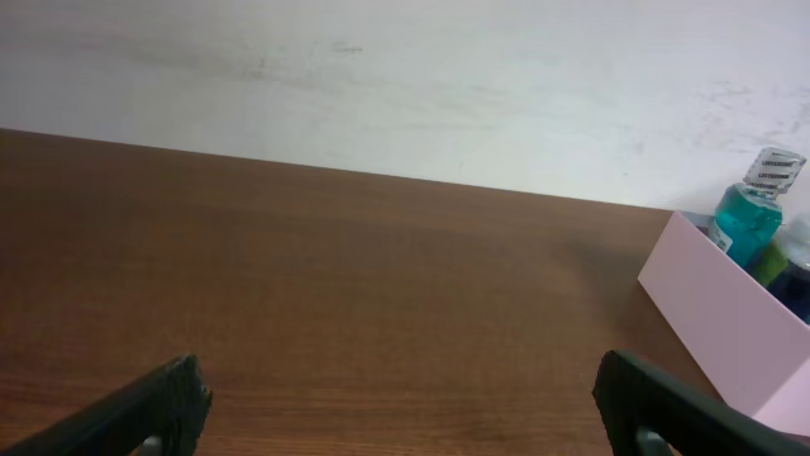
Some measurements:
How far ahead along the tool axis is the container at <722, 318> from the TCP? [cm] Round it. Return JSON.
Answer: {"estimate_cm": 21}
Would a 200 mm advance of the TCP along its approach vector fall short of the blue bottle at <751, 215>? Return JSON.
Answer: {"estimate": true}
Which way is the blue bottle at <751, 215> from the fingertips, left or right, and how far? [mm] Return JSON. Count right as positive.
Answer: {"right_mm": 310}
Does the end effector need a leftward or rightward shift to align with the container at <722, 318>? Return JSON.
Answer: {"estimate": "right"}
